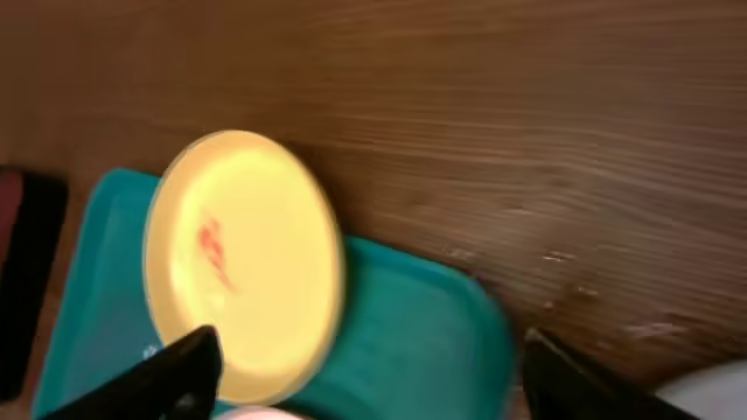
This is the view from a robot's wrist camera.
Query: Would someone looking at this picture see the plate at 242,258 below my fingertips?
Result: no
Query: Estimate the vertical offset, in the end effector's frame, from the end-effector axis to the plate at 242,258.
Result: down 81 mm
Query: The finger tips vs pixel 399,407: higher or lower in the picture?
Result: higher
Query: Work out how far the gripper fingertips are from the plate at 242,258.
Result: 213 mm
